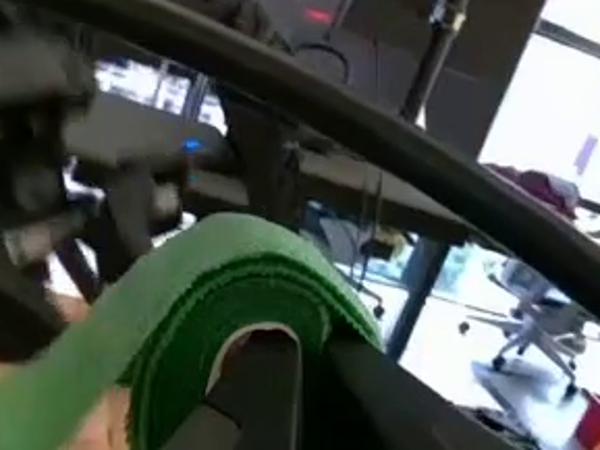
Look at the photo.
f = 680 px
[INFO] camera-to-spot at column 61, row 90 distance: 29 cm
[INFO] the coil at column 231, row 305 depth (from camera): 10 cm
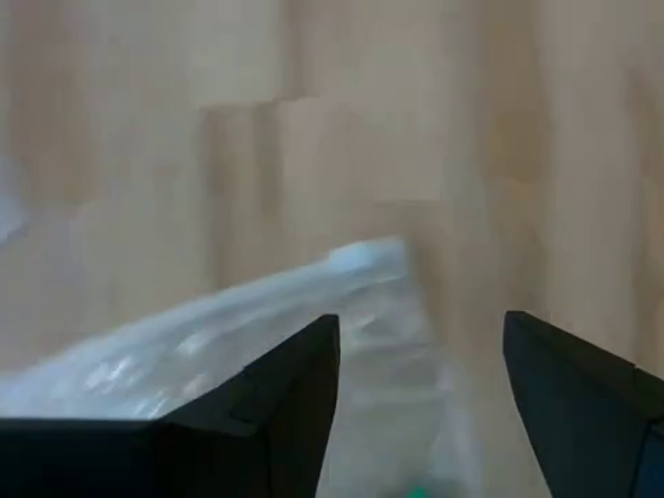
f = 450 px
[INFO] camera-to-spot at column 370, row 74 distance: 18 cm
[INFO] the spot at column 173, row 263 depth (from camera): 19 cm
